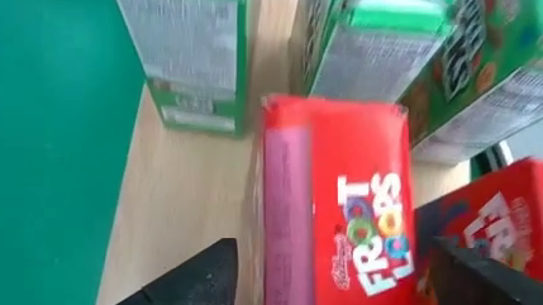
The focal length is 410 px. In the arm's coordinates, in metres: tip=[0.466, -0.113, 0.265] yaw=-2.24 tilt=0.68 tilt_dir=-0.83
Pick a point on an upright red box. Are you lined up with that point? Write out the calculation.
Upright red box: pixel (338, 256)
Spot straight below the gripper: (343, 259)
Offset right in the picture ≈ -0.004 m
Offset up in the picture ≈ -0.001 m
Picture right, in the arm's axes = (cos(yaw), sin(yaw)) = (cos(-2.24), sin(-2.24)) = (-0.620, -0.784)
Picture up, in the arm's axes = (-sin(yaw), cos(yaw)) = (0.784, -0.620)
Move = offset right · picture right + offset up · picture up = -0.004 · (-0.620, -0.784) + (-0.001) · (0.784, -0.620) = (0.002, 0.004) m
Target = tip + move = (0.466, -0.113) + (0.002, 0.004) = (0.468, -0.109) m
Length of the move = √(0.002² + 0.004²) = 0.004 m
Lined up (within 0.02 m)? 0.004 < 0.02, so yes
